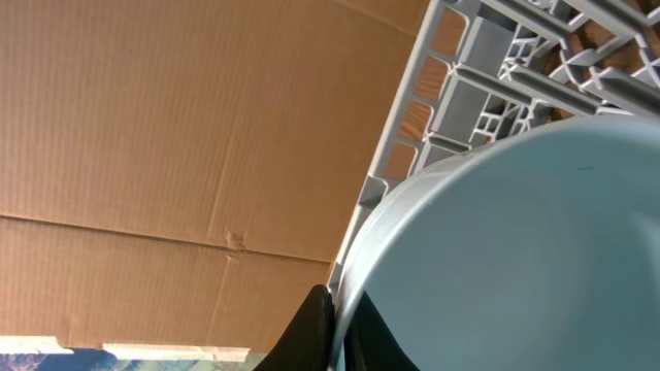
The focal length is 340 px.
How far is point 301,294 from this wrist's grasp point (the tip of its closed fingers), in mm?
519

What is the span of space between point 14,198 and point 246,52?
0.34 meters

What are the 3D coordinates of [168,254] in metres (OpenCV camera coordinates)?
(-0.245, 0.102, 0.497)

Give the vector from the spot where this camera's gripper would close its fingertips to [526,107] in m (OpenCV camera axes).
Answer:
(0.156, -0.096, 0.171)

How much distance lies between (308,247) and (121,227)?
274 millimetres

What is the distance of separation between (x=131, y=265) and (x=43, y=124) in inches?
8.60

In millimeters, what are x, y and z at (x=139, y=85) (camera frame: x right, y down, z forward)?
(-233, -122, 401)

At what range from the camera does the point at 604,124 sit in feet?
0.27

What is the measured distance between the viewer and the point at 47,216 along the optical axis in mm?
434

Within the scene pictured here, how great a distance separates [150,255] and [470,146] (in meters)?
0.46

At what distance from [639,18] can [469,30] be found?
0.11 meters

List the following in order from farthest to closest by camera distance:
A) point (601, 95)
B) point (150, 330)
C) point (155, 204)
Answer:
1. point (150, 330)
2. point (155, 204)
3. point (601, 95)

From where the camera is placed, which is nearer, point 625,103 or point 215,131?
point 625,103

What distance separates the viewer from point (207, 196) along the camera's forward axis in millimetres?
477

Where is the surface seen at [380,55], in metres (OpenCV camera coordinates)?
(0.065, -0.180, 0.461)

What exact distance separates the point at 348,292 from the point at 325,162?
42.7 cm

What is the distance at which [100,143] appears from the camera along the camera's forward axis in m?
0.41

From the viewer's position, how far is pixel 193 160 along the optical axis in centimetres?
45.2

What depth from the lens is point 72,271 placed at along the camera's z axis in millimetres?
470

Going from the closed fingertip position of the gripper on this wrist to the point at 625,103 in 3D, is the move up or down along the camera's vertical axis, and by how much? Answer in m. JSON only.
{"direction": "up", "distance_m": 0.072}

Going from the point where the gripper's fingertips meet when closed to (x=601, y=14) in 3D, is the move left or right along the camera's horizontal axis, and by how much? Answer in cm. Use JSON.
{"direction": "right", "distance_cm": 16.2}

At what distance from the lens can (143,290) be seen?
509mm

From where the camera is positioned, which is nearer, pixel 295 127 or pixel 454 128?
pixel 454 128

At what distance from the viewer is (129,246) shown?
18.78 inches

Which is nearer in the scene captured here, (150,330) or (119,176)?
(119,176)

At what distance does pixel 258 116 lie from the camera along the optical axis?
451mm

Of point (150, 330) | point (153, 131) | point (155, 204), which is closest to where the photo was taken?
point (153, 131)
